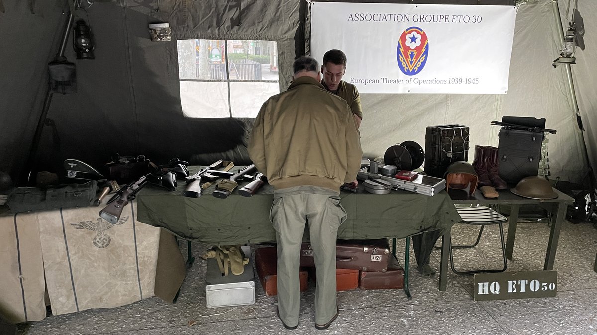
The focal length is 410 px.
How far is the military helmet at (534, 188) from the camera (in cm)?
264.5
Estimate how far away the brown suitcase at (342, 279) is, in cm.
282.8
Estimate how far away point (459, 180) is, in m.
2.699
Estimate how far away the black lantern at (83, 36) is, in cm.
337.7
